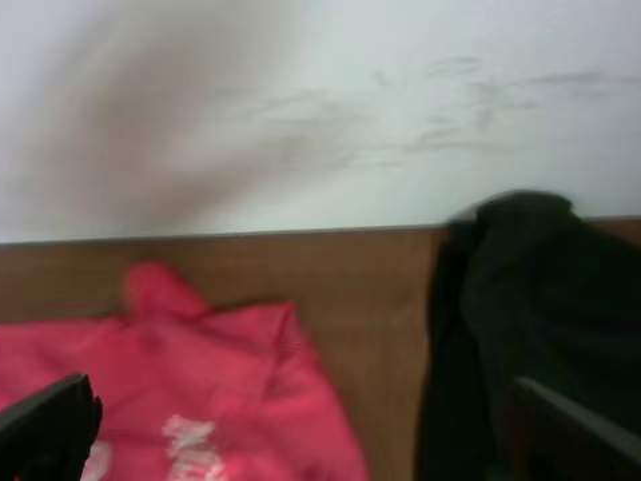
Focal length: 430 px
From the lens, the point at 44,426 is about 74 millimeters away.
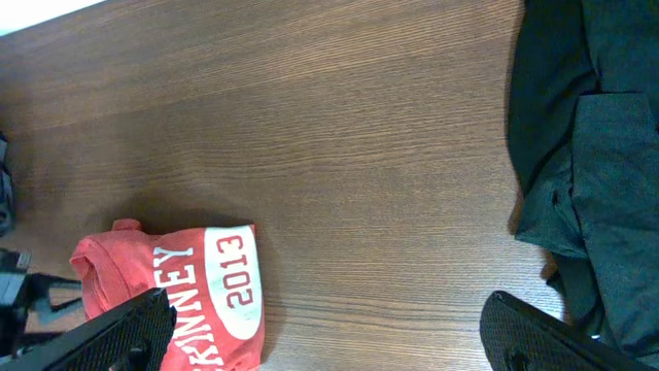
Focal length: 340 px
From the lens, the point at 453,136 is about 319 millimeters away.
